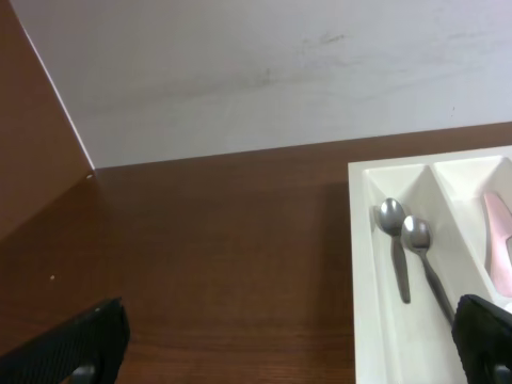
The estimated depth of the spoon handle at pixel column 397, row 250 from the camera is 35.3 cm.
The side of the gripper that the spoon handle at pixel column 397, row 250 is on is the right.
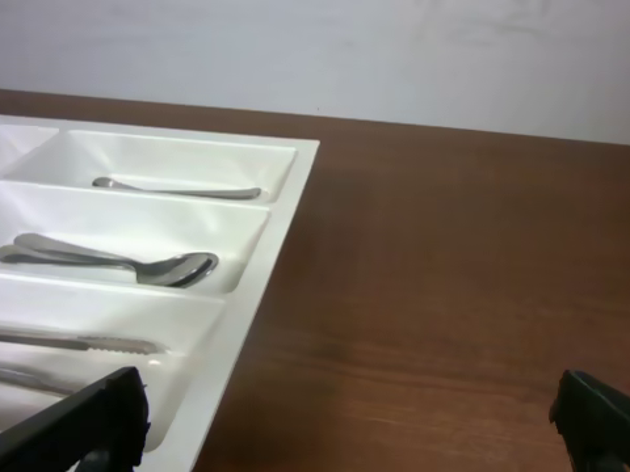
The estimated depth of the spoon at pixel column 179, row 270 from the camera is 31.9 cm.
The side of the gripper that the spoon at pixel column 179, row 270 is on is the left.
